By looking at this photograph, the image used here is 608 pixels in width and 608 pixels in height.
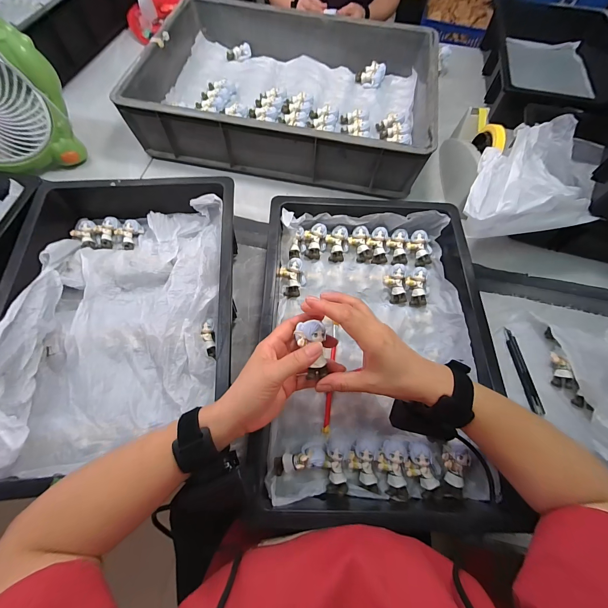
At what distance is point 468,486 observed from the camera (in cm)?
36.0

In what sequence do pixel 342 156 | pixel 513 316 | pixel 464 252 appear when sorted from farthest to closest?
1. pixel 342 156
2. pixel 513 316
3. pixel 464 252

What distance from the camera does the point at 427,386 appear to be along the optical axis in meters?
0.28

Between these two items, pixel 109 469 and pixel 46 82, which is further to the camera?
pixel 46 82

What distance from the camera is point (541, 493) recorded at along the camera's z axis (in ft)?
0.89

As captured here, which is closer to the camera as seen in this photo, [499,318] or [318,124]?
[499,318]

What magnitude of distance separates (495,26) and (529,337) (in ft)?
2.62

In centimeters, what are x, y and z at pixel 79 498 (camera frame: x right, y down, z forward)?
(-20.4, 17.7, 26.0)

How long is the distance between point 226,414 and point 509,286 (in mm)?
520

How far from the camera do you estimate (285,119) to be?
61.4 cm

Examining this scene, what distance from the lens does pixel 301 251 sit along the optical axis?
1.622 ft

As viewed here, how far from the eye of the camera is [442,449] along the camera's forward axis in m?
0.37

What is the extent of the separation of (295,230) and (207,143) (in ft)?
0.88

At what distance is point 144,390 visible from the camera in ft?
1.34

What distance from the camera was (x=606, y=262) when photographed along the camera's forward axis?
507 mm

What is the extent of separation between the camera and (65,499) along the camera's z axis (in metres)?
0.26

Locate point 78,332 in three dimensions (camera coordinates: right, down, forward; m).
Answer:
(-0.330, 0.042, 0.419)

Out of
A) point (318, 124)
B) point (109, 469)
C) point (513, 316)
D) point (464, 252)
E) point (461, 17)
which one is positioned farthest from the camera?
point (461, 17)

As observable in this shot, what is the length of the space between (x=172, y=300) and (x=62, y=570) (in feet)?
0.95

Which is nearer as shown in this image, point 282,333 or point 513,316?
point 282,333

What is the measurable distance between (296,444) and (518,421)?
0.25m

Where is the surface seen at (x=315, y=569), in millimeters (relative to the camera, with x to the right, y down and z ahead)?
(9, 219, 236)

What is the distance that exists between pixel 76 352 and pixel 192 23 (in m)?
0.78
